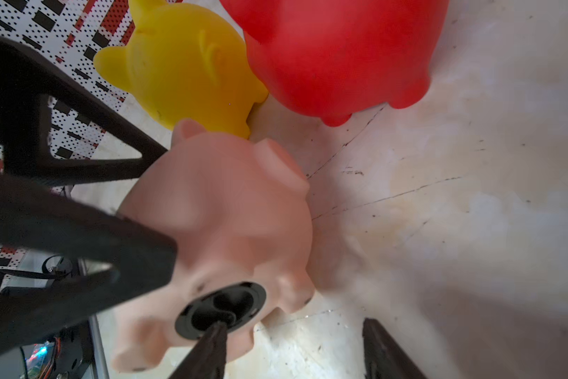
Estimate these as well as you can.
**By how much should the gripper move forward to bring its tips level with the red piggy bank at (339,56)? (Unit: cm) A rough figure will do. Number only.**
7

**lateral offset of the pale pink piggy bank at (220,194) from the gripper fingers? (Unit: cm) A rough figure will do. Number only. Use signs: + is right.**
-3

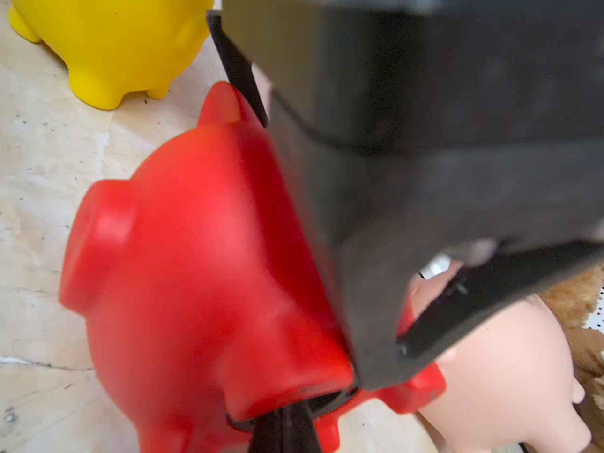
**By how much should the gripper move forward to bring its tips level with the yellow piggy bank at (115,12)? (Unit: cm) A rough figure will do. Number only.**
12

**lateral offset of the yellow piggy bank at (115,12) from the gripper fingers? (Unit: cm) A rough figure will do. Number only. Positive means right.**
-8

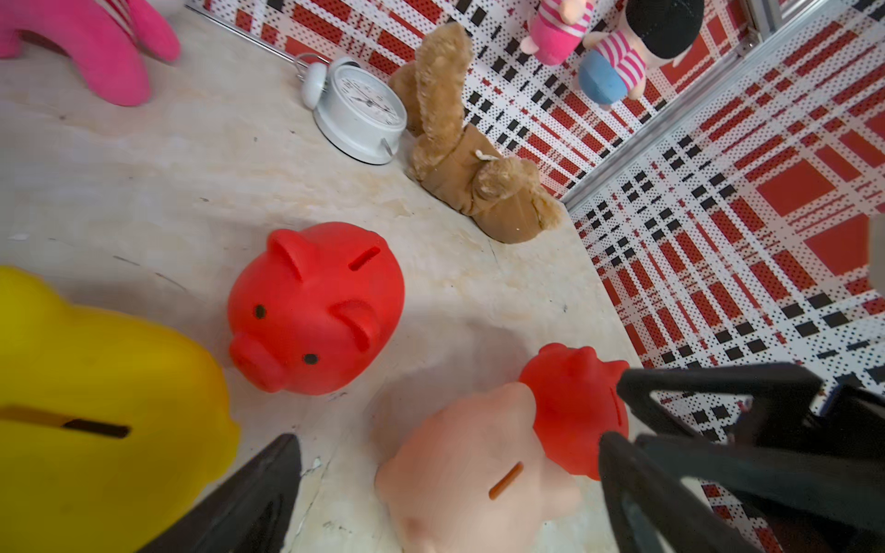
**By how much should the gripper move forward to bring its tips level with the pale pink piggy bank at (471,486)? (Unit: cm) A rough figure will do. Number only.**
5

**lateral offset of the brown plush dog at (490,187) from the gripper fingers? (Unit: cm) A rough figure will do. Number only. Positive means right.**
5

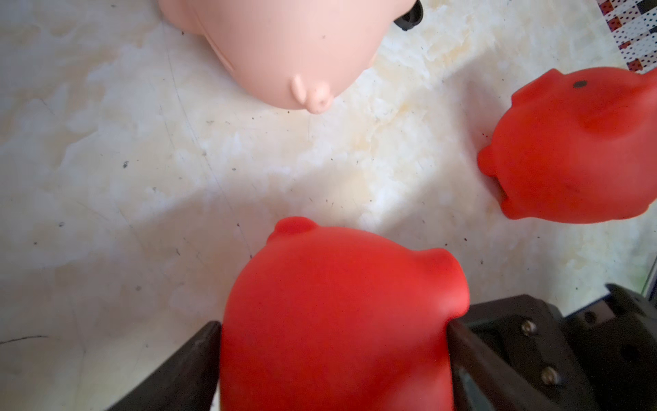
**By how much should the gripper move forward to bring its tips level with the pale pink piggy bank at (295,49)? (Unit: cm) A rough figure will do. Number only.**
5

